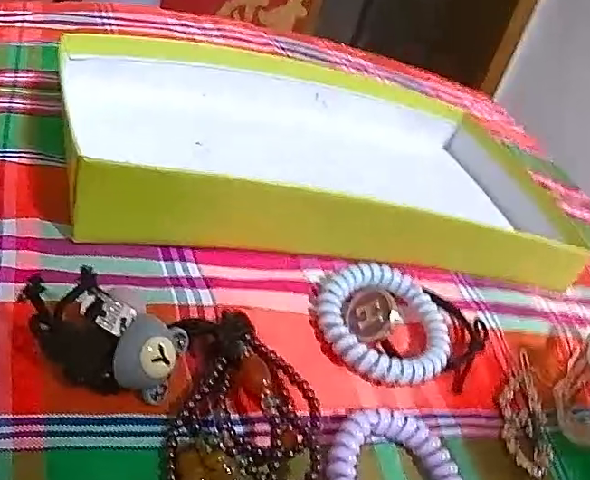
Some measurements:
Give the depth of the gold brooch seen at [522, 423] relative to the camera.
20.4 cm

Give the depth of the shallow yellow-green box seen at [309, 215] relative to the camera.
21.3 cm

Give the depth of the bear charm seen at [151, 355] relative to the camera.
13.8 cm

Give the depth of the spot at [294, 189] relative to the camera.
20.2 cm

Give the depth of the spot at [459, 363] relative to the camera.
21.2 cm

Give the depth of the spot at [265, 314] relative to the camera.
19.2 cm

